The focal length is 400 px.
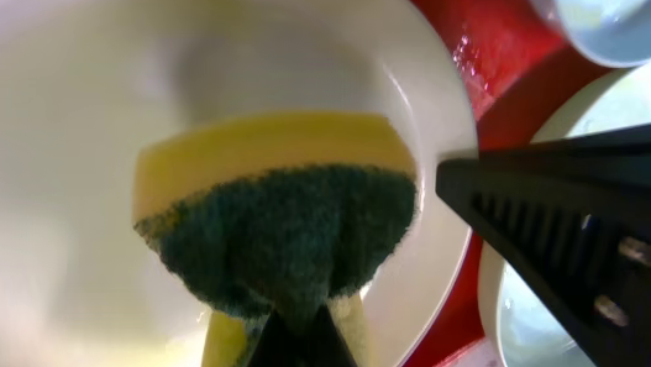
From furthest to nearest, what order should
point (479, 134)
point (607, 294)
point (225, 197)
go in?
1. point (479, 134)
2. point (607, 294)
3. point (225, 197)

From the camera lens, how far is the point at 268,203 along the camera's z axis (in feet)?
0.249

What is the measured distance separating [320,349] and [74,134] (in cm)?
7.6

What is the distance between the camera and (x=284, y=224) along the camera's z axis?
0.077 meters

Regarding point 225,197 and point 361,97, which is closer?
point 225,197

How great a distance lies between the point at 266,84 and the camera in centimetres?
11.0

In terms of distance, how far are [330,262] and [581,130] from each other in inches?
6.27

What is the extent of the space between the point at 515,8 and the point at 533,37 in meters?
0.016

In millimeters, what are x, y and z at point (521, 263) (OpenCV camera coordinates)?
(58, 24, 122)

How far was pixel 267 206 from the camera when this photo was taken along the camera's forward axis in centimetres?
7.6

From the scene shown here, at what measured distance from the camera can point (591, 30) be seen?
156 millimetres

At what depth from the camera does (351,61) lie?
120 mm

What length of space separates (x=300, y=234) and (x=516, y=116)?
0.127 m

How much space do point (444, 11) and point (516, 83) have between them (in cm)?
5.0

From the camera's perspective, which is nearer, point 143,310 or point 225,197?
point 225,197

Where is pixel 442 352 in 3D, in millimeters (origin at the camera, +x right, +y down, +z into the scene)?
(59, 86, 207)

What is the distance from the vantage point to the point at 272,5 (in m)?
0.102

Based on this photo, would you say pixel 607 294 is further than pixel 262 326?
Yes

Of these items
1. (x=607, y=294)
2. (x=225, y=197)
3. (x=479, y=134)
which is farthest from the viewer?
(x=479, y=134)

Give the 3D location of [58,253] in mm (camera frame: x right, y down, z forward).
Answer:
(-76, 20, 109)

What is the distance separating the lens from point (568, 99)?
0.585 feet

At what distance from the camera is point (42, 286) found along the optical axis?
0.111 metres
